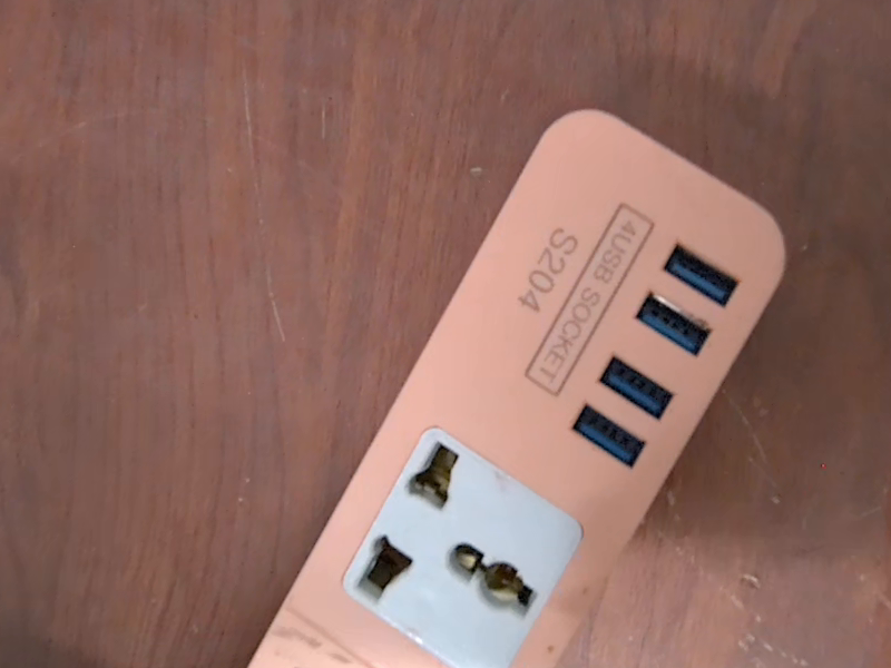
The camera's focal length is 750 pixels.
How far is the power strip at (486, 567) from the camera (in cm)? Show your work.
True size ≈ 5.2 cm
Opposite edges: (347, 489), (580, 621)
Size in pixels = √((580 - 347)² + (621 - 489)²) = 268 px
Depth = focal length · true size / size in pixels = 750 · 5.2 / 268 = 14.6 cm
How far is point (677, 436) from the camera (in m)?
0.142
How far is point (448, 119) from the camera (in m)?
0.172
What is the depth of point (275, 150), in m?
0.175
